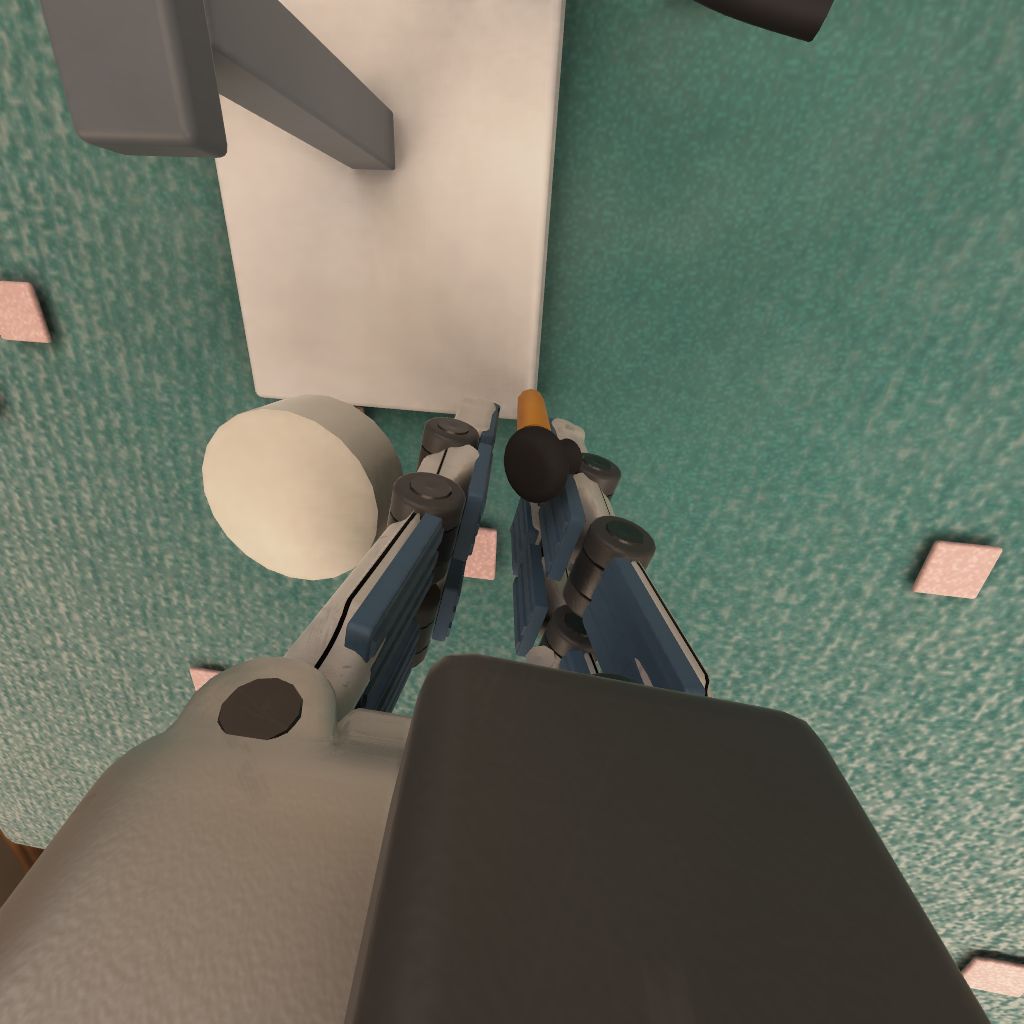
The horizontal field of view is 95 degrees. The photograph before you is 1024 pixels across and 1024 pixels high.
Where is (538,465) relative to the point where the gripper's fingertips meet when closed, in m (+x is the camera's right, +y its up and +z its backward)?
(0.008, 0.006, 0.046)

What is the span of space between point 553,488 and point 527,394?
70 millimetres

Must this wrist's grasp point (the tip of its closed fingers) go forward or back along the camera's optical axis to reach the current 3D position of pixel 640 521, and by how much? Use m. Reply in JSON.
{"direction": "forward", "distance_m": 0.068}

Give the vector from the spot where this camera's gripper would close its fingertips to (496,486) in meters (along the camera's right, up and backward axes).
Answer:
(-0.005, 0.008, -0.071)

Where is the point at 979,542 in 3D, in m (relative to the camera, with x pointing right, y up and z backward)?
(0.200, -0.013, -0.199)

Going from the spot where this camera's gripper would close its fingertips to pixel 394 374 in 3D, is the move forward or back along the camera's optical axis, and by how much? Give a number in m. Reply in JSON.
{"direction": "forward", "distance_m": 0.037}

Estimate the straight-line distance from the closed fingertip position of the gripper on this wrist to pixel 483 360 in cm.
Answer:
6.3

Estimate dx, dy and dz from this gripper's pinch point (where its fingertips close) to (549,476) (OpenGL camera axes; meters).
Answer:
(0.011, 0.004, 0.047)

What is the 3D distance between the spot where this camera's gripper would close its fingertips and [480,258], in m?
0.088

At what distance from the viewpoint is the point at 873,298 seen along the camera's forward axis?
16.9 cm

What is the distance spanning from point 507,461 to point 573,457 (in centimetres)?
1.6

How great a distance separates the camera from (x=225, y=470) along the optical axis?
0.422 feet

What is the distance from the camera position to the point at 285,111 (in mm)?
109

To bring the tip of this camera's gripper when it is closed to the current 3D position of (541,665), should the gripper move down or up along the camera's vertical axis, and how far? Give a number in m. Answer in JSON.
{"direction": "down", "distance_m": 0.016}

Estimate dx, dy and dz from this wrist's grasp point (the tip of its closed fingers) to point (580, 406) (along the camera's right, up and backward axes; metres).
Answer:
(0.032, 0.041, -0.050)

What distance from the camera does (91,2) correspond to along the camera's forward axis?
6.9 cm

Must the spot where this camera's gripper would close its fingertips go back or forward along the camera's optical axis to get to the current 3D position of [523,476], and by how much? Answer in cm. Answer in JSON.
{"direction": "back", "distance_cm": 4.2}

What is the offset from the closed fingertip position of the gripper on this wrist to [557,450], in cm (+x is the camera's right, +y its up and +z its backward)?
(1.2, 0.9, 4.8)

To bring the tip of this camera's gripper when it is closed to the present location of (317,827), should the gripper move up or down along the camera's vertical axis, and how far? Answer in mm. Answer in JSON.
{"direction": "down", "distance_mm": 31}
